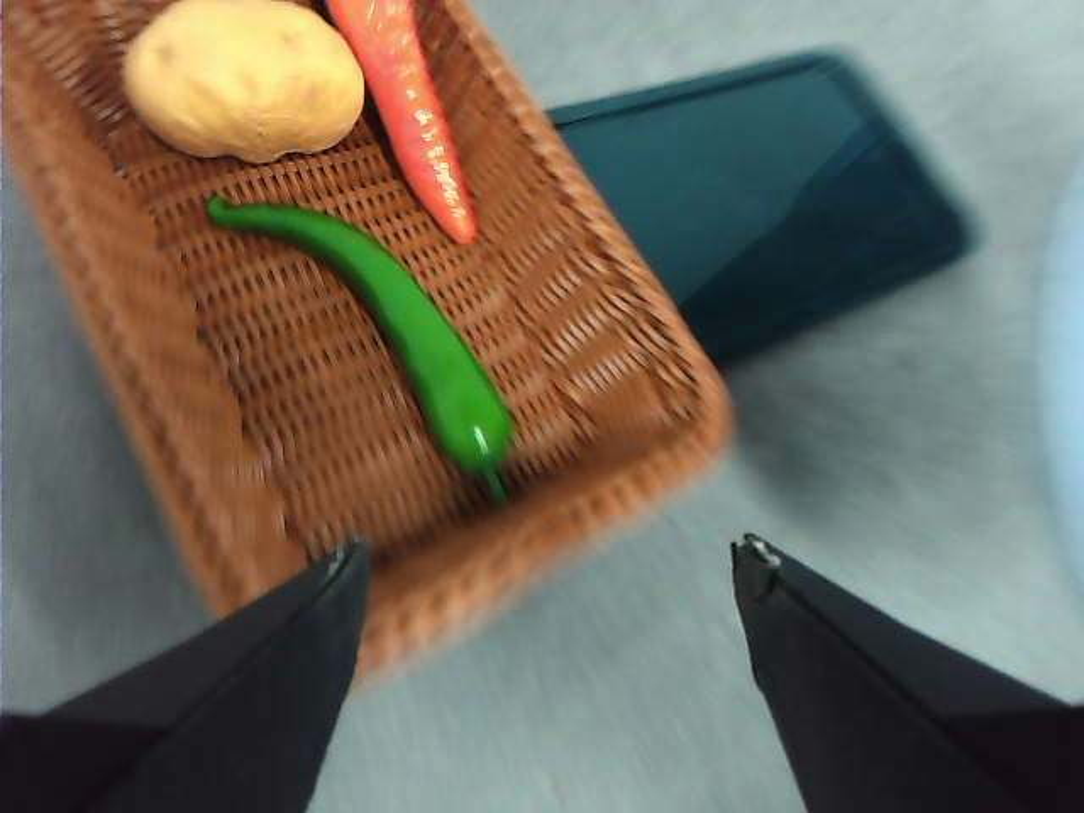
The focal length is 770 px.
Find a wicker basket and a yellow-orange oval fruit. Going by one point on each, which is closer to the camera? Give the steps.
Wicker basket: at (151, 390), depth: about 24.8 cm
Yellow-orange oval fruit: at (248, 77), depth: about 30.7 cm
Comparison: 24.8 < 30.7
Answer: wicker basket
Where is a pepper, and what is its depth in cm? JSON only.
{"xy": [409, 329], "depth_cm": 30.9}
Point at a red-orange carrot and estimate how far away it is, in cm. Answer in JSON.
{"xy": [415, 119], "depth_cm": 34.3}
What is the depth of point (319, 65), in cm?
32.1
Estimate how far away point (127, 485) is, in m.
0.294
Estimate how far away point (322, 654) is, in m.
0.107
